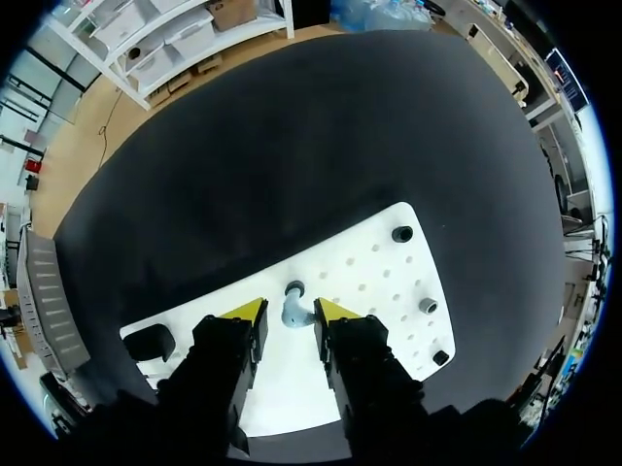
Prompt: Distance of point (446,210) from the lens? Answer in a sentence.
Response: Point (446,210) appears at a camera distance of 13.7 cm.

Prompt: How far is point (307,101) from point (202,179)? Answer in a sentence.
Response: The distance separating point (307,101) and point (202,179) is roughly 10.6 cm.

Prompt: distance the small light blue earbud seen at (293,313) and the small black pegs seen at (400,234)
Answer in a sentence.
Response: In the real scene, the small light blue earbud seen at (293,313) and the small black pegs seen at (400,234) are separated by 8.3 cm, point to point.

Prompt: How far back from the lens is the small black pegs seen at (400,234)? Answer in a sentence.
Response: From where the picture was taken, the small black pegs seen at (400,234) is about 12.2 cm away.

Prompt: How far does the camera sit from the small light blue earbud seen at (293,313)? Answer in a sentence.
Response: In camera coordinates, the small light blue earbud seen at (293,313) has a depth of 9.8 cm.

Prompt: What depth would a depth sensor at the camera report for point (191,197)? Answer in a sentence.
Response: The camera sees point (191,197) at a depth of 14.6 cm.

